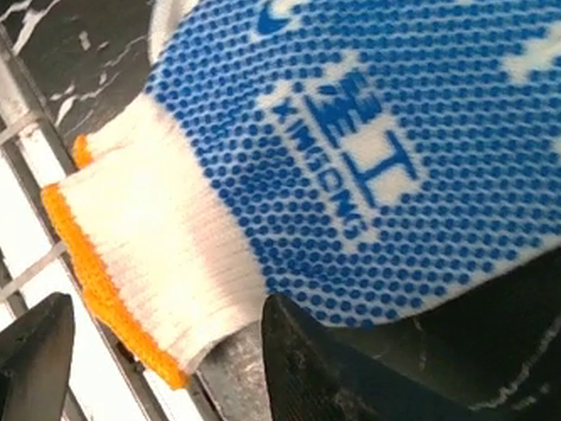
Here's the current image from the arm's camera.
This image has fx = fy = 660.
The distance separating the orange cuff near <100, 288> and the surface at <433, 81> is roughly 11.5 centimetres.
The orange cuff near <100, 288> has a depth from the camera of 19.6 centimetres.
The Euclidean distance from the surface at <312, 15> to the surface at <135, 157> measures 6.8 centimetres.
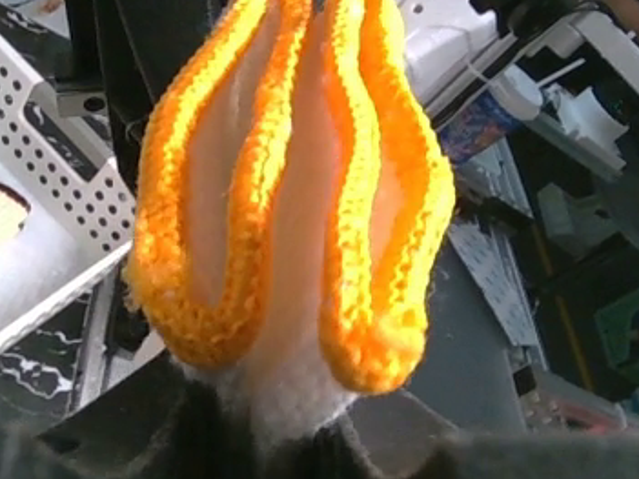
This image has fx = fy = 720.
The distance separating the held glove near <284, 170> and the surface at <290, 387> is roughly 2.5 centimetres.
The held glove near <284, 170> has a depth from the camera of 8.4 centimetres.
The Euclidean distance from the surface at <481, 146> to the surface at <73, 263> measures 62.4 centimetres.
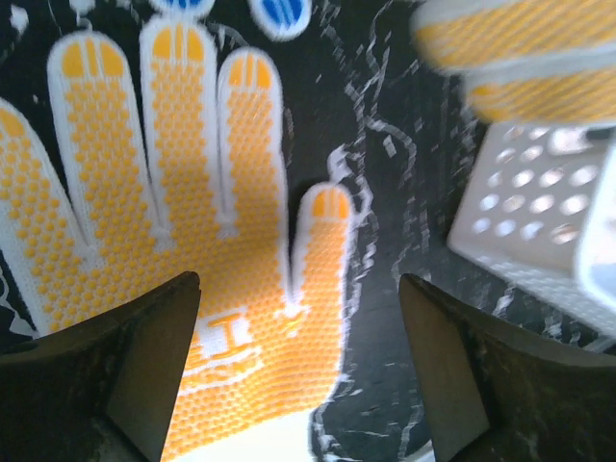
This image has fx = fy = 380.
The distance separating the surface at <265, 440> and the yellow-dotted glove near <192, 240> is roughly 10.7 centimetres.
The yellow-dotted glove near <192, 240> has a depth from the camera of 16.0 centimetres.
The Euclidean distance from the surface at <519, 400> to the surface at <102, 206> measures 14.3 centimetres.
